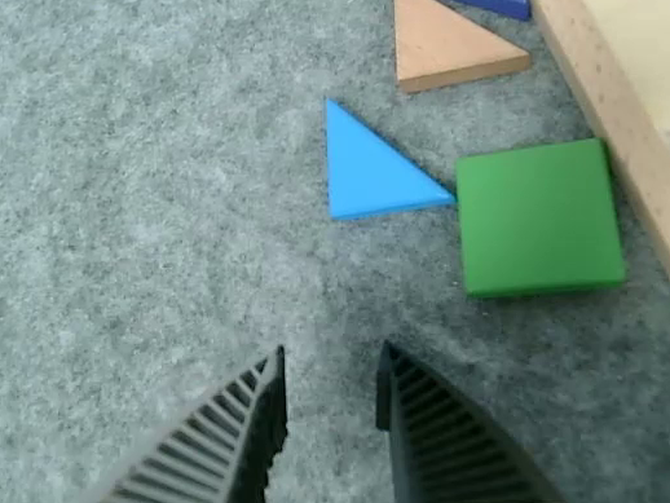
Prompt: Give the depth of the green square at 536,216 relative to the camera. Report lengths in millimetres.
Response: 126 millimetres

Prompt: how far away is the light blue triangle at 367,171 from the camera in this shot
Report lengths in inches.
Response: 5.7 inches

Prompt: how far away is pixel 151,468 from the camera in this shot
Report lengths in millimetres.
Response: 90 millimetres

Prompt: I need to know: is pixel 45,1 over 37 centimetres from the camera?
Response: nope

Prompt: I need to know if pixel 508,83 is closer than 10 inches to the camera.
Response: yep

